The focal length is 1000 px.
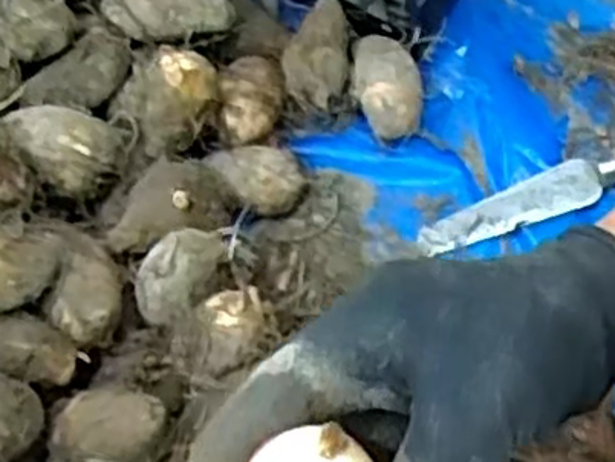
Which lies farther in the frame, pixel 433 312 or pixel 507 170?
pixel 507 170

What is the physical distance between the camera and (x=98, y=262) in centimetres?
49.3

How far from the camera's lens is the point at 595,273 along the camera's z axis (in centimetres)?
30.0

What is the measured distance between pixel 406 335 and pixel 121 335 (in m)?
0.248

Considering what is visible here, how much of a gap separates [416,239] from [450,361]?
284 millimetres

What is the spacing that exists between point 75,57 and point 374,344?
35.1cm

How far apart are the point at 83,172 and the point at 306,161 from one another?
0.421 feet

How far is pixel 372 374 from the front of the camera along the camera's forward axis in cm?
28.3

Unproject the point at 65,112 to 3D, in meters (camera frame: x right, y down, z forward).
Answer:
(-0.126, -0.063, 0.542)

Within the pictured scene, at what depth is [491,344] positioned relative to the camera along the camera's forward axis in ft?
0.913

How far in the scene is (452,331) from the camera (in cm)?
28.3

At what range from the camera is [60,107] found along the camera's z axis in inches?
21.43

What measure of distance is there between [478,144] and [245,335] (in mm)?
190

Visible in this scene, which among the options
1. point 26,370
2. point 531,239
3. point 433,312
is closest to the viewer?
point 433,312

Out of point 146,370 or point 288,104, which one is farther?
point 288,104

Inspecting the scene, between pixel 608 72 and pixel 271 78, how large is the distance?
0.205 meters

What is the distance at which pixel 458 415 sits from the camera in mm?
270

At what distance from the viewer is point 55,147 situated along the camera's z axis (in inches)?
20.72

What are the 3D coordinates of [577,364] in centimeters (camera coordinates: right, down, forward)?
(7.7, 3.9, 28.2)

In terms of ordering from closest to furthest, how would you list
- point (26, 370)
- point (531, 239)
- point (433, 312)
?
point (433, 312) → point (26, 370) → point (531, 239)

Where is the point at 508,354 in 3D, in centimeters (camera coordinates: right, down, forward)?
(5.6, 3.5, 27.7)

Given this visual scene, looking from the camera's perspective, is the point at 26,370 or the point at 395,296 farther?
the point at 26,370

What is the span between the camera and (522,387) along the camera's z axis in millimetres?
274
